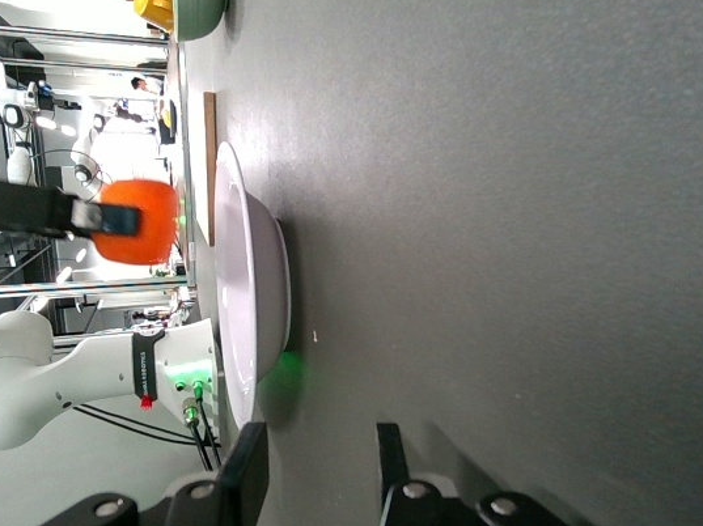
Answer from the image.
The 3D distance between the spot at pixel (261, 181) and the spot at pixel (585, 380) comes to 14.2 in.
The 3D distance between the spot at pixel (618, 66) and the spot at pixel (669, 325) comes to 1.9 in.
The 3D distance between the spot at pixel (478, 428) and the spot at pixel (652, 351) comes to 2.5 in.
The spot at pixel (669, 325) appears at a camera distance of 3.4 in.
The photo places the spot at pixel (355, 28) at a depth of 8.5 in.
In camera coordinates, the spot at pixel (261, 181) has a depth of 16.9 in.
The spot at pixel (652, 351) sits 3.6 in from the camera.
